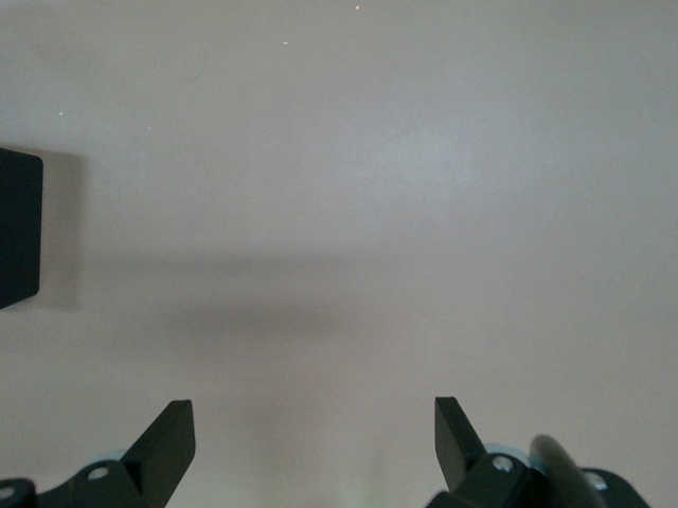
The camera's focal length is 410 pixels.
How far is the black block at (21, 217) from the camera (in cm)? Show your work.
Actual size ≈ 21.7 cm
Opposite edges: (21, 153), (21, 300)
Size in pixels = 300 - 153 = 147 px
Distance from the camera = focal length * actual size / size in pixels = 410 * 21.7 / 147 = 60.5 cm
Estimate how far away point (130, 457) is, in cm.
11.4
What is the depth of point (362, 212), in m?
0.621
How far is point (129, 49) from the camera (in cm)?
60.5
